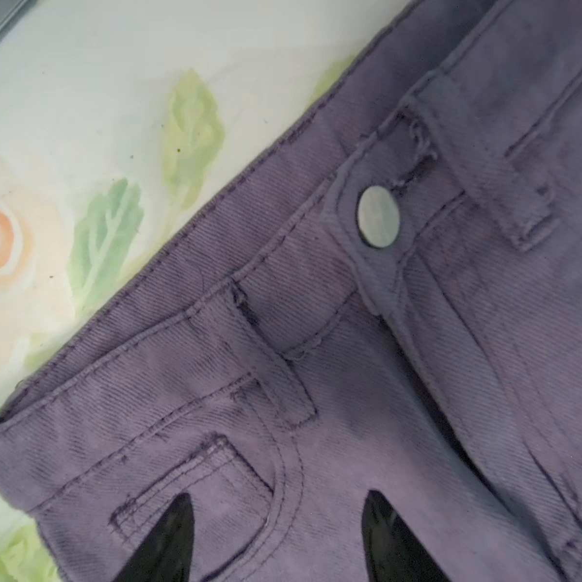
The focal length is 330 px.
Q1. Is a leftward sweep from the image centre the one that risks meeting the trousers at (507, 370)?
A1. No

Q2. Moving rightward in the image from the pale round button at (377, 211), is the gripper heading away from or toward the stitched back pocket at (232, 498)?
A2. Away from

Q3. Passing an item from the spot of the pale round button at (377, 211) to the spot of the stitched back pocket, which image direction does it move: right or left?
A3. Left

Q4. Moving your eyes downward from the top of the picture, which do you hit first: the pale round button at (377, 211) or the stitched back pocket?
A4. The pale round button

